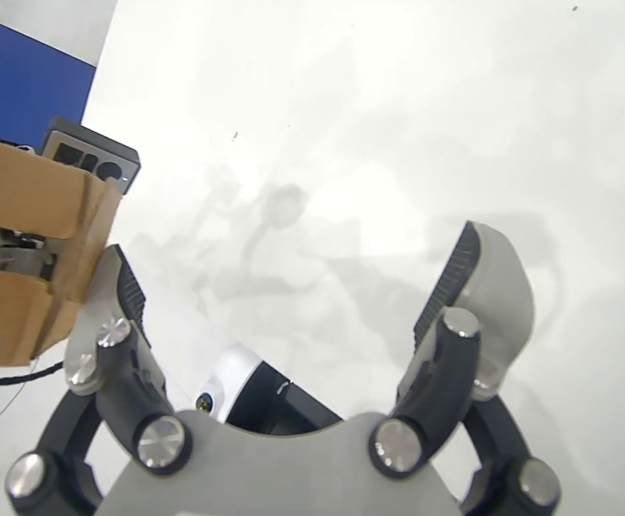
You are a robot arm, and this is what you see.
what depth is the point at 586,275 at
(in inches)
8.0 in
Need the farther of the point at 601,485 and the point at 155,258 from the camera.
the point at 155,258
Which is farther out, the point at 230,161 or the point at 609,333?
the point at 230,161
